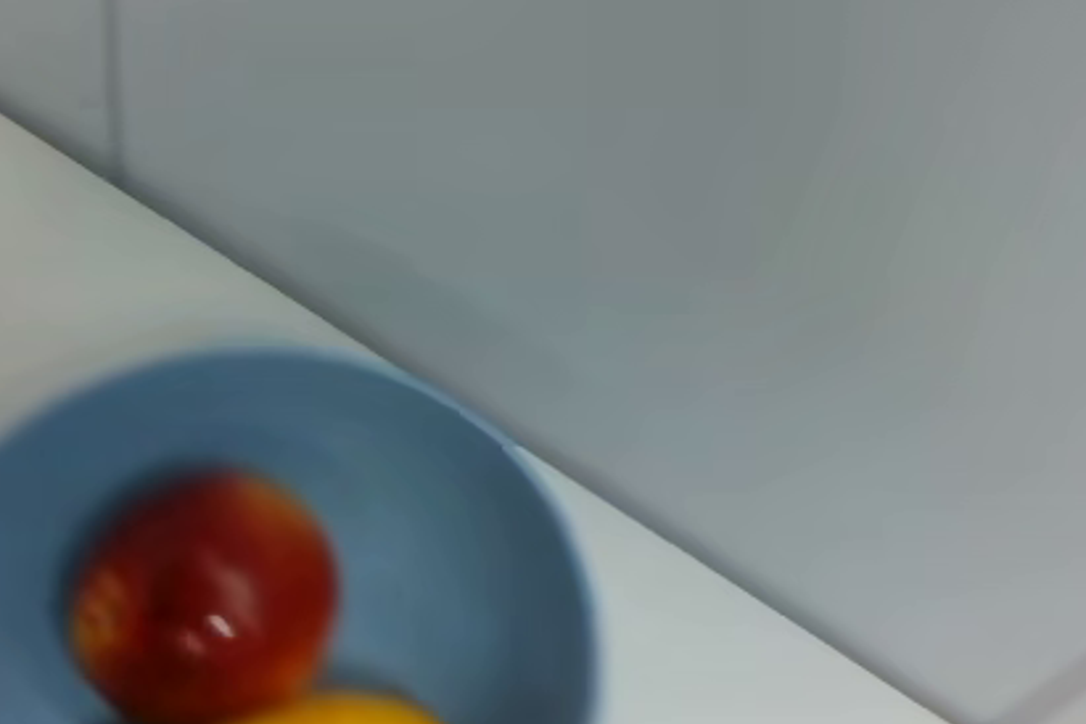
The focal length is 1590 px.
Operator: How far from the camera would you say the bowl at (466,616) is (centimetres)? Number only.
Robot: 49.2
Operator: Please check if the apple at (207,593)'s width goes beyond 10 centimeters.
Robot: nope
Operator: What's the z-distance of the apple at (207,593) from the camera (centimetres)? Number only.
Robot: 44.2
